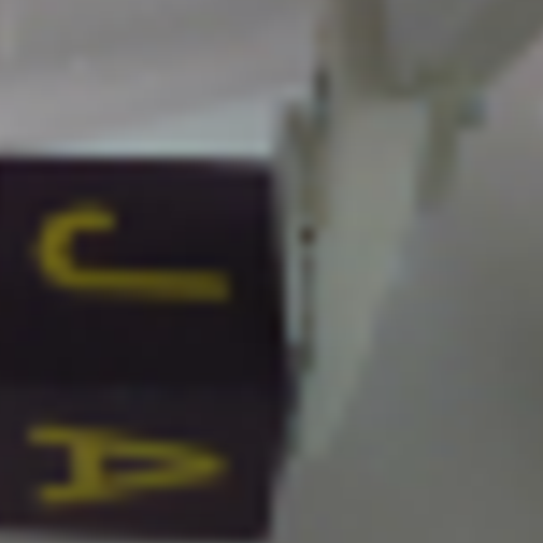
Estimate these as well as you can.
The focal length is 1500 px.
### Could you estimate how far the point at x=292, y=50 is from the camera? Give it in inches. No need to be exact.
about 11 inches

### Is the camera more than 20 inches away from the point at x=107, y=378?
no

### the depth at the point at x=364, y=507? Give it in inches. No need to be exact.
about 9 inches

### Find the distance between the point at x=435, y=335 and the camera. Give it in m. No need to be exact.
about 0.24 metres

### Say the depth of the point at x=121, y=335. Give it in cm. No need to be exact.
about 17 centimetres

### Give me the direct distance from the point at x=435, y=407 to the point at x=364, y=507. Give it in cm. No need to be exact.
about 2 centimetres

